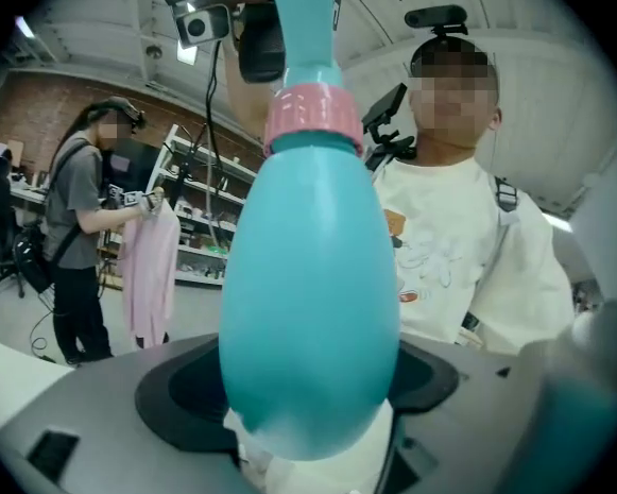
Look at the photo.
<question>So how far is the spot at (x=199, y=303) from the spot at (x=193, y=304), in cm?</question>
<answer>8.2</answer>
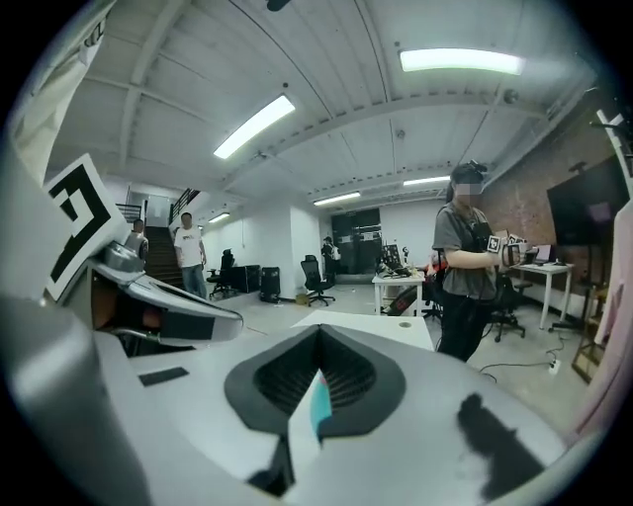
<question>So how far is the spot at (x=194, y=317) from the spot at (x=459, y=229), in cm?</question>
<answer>99.0</answer>
